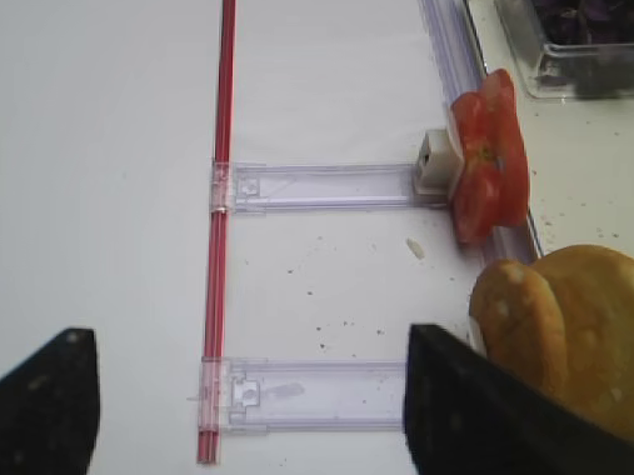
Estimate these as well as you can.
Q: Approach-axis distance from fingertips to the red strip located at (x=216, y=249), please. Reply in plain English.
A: Approximately 24.8cm.
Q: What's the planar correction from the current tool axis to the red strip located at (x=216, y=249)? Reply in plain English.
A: It's 1.8cm to the left and 8.2cm down in the gripper's frame.
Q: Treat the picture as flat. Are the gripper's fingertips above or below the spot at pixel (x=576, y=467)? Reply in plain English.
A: The gripper's fingertips appear above the spot at pixel (x=576, y=467) in the picture.
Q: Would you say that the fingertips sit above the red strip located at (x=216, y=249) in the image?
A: No.
